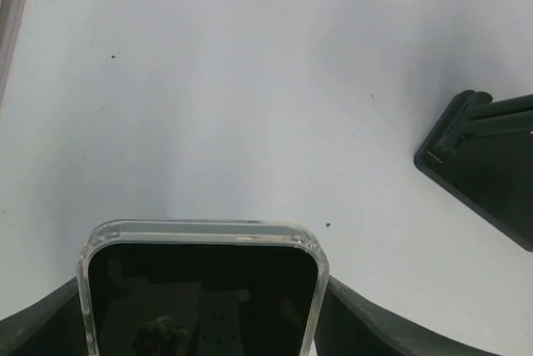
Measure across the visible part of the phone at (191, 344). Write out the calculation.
True size ≈ 7.2 cm
Edge pixels: (88, 344), (310, 344)
Size in the image = 310 - 88 = 222 px
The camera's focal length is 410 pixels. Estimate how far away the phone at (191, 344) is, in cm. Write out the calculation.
Distance from the camera = focal length * true size / size in the image = 410 * 7.2 / 222 = 13.3 cm
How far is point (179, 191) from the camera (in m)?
0.278
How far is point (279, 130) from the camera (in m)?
0.286
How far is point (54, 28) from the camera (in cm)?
28.1
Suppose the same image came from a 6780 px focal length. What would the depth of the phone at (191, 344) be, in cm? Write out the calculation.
Distance from the camera = focal length * true size / size in the image = 6780 * 7.2 / 222 = 219.9 cm
